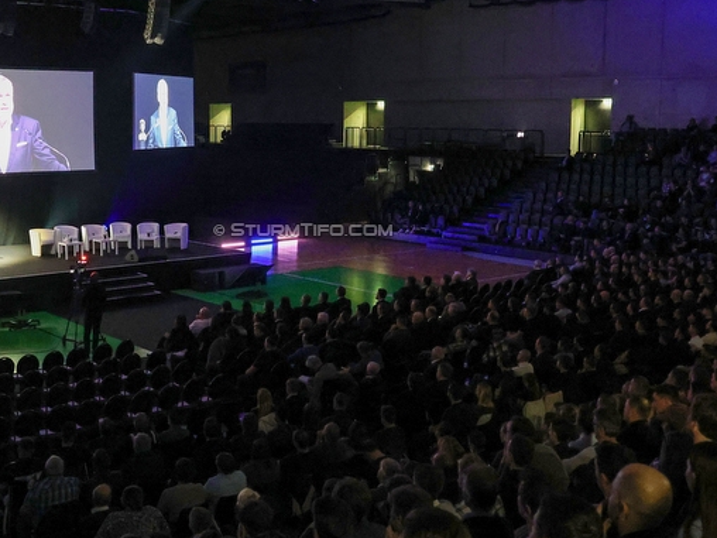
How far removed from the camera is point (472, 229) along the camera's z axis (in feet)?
78.8

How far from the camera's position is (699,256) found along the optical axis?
16.8 meters

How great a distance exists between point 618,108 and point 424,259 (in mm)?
7513

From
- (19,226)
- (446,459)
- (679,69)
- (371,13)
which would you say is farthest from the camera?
(371,13)

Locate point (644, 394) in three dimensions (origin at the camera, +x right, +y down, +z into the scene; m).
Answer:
(1.87, 0.82, 6.05)

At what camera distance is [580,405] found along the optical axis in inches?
283

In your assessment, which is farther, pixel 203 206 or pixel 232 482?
pixel 203 206

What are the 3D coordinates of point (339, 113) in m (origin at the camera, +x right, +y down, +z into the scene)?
(-0.68, -5.43, 31.14)

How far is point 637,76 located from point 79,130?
14657 millimetres

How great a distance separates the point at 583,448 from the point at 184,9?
20.2 meters

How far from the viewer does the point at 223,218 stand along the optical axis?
24.5 meters

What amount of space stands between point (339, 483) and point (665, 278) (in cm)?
1025

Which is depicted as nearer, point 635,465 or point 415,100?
point 635,465

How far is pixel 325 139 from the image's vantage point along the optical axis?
27.1m

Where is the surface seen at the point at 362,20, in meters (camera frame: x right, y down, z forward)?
(0.11, -8.35, 29.82)

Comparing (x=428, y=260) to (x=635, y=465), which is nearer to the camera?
(x=635, y=465)

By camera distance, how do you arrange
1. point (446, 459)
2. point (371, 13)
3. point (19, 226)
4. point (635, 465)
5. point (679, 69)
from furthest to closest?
point (371, 13) → point (679, 69) → point (19, 226) → point (446, 459) → point (635, 465)

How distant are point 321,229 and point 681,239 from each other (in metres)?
10.9

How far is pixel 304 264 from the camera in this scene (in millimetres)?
21023

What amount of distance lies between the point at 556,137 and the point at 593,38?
9.62ft

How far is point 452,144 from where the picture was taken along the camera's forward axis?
27.0 metres

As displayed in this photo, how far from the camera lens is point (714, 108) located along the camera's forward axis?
23132 mm

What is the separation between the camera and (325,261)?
21425mm
